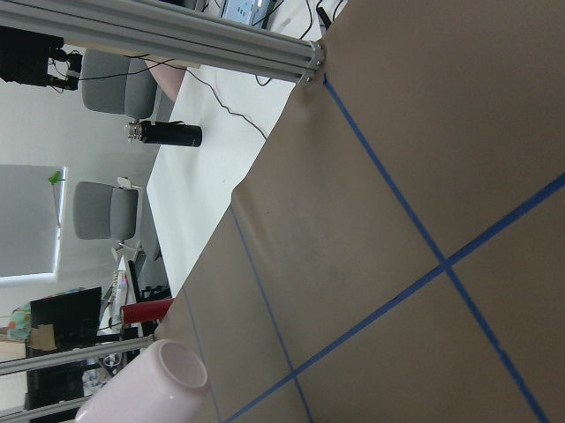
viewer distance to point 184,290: 47.7in
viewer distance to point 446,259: 19.1in
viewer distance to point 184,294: 47.7in
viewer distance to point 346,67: 24.2in
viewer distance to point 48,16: 17.9in
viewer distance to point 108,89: 100.9in
